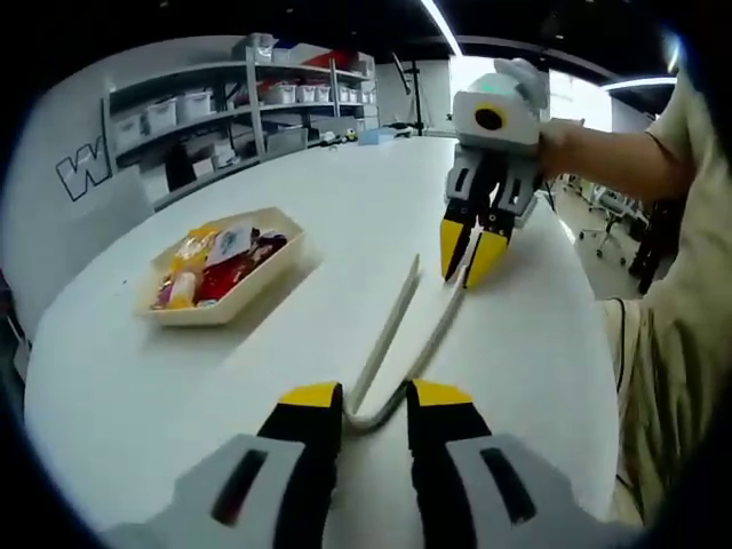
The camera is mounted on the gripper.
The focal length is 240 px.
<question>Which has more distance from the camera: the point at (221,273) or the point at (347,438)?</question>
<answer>The point at (221,273) is farther.</answer>
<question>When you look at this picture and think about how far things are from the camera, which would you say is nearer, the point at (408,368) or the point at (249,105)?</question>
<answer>That's the point at (408,368).</answer>
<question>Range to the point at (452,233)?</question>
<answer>The camera is 188mm from the point at (452,233).</answer>
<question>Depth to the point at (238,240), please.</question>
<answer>The depth is 217mm.</answer>
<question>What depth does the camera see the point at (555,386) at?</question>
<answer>The point at (555,386) sits about 105mm away.</answer>
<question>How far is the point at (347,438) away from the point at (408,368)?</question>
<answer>Around 52mm, point to point.</answer>
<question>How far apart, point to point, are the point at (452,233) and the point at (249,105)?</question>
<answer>I get 2504mm.</answer>
